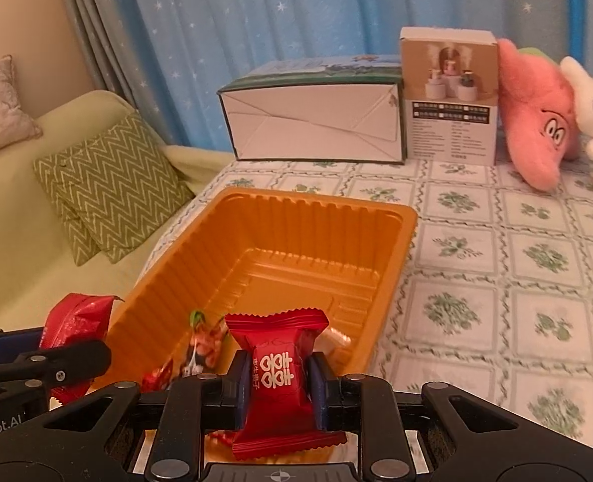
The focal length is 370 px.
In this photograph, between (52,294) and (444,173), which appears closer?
(444,173)

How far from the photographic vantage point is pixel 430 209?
1.404 ft

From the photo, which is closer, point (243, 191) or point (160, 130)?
point (243, 191)

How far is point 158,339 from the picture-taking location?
31.9cm

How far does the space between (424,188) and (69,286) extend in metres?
1.017

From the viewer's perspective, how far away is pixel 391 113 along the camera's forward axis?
1.564ft

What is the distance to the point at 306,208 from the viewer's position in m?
0.375

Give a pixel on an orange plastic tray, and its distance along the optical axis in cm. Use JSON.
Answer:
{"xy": [281, 220], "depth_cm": 39.4}

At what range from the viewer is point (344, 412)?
9.0 cm

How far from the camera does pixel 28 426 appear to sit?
0.182 feet

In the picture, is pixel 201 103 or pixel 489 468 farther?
pixel 201 103

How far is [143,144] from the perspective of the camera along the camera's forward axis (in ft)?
3.716

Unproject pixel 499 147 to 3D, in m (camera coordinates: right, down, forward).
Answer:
(0.310, -0.147, 0.502)

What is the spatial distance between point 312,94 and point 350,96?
0.054 metres

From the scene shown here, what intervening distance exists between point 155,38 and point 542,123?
1146 mm

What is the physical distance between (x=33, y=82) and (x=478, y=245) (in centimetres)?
153.8

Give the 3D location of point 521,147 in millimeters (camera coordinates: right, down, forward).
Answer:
(302, -130, 429)

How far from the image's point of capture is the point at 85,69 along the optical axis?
1266mm
